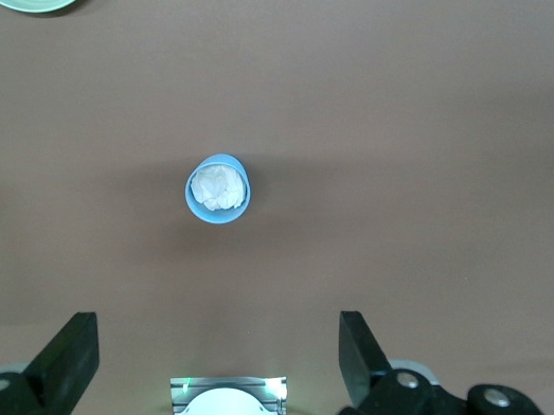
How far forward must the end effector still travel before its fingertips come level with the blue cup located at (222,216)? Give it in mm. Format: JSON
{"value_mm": 351}
